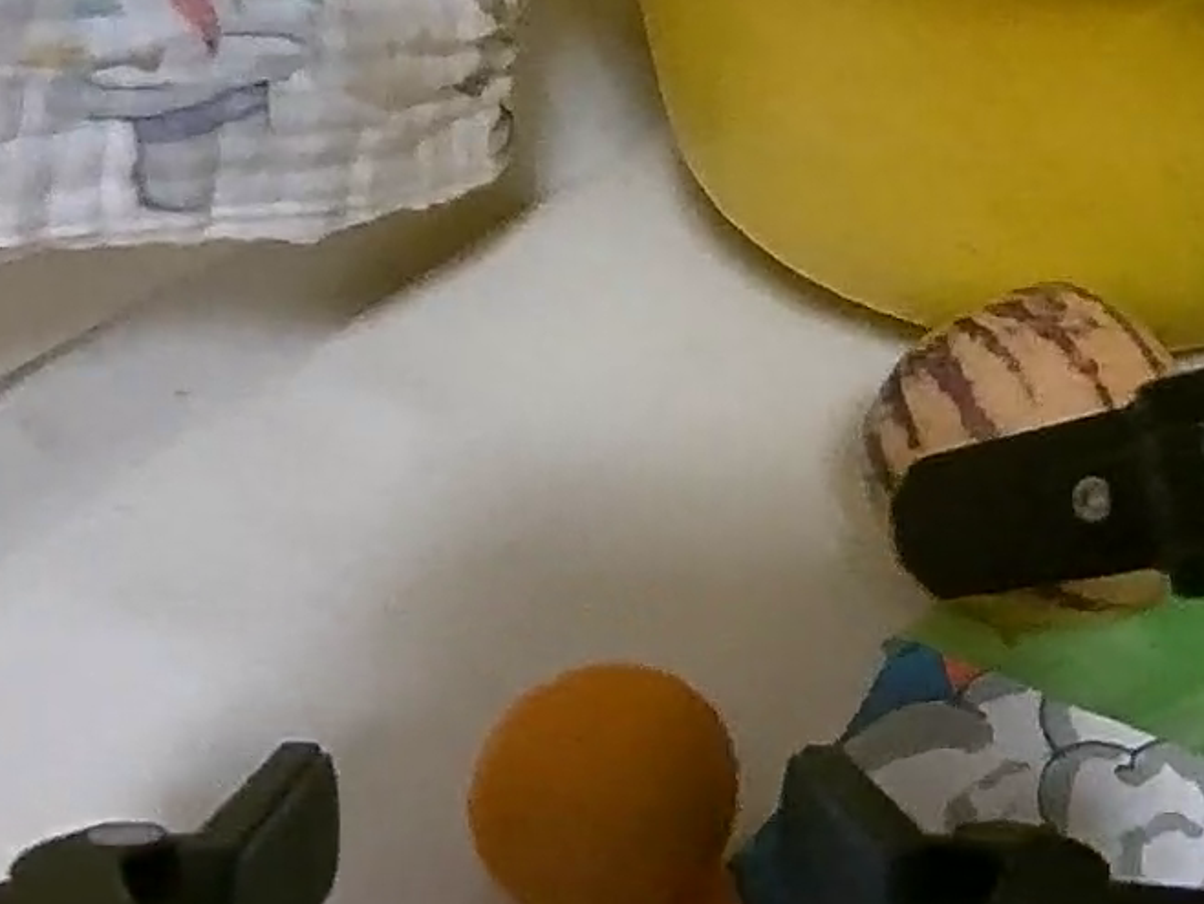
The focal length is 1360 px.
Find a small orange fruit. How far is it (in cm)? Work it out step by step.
Position in the image: (601, 807)
Opposite edges: (494, 730), (715, 873)
Apparent size = √((715 - 494)² + (873 - 730)²) = 263 px
True size ≈ 3.3 cm
Distance = focal length × true size / apparent size = 1360 × 3.3 / 263 = 17.1 cm
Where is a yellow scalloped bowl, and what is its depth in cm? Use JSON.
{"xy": [935, 105], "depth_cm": 20.9}
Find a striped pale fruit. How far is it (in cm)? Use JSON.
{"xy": [1049, 354], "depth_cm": 18.5}
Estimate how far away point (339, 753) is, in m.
0.200
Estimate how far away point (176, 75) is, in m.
0.197
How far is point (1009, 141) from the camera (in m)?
0.207
